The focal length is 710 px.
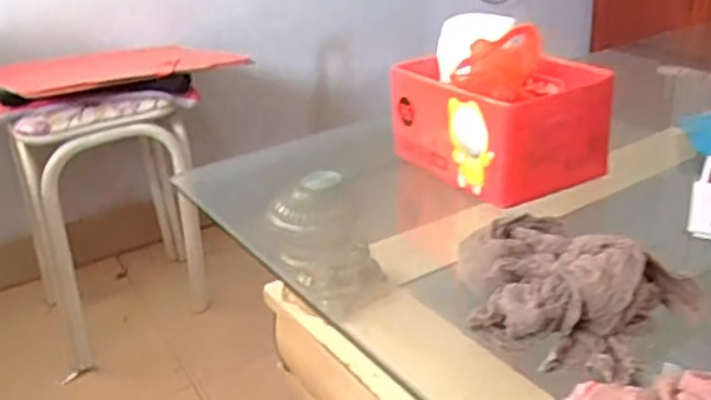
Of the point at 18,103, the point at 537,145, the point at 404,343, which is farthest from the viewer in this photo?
the point at 18,103

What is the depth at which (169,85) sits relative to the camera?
3.860 feet

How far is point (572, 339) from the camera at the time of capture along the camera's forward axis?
55.7 centimetres

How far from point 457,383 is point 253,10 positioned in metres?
1.028

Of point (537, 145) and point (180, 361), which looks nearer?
point (537, 145)

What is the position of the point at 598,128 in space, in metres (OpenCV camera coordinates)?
(0.266, -0.079, 0.766)

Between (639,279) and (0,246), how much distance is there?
1.311 meters

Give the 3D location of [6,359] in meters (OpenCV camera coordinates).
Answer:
(-0.635, 0.291, 1.301)

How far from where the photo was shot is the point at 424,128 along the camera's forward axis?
845mm

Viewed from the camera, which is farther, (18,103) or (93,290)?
(93,290)

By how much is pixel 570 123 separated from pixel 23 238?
115.6 centimetres

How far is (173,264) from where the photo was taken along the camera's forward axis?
1.541m

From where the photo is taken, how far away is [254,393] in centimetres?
121.5

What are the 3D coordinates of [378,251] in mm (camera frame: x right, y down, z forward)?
(35, 79, 1073)

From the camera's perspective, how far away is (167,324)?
1.353 m

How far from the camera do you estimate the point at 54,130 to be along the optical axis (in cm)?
110.0

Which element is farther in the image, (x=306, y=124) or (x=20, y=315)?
(x=306, y=124)

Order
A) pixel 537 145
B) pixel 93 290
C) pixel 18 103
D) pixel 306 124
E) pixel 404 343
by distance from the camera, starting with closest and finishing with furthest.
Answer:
pixel 537 145, pixel 404 343, pixel 18 103, pixel 93 290, pixel 306 124

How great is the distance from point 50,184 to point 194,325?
0.381 meters

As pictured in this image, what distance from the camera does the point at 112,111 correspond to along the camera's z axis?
44.44 inches

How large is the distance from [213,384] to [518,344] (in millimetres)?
794

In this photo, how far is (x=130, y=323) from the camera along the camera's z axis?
1362 millimetres

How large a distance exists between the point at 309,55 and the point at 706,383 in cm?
132.9
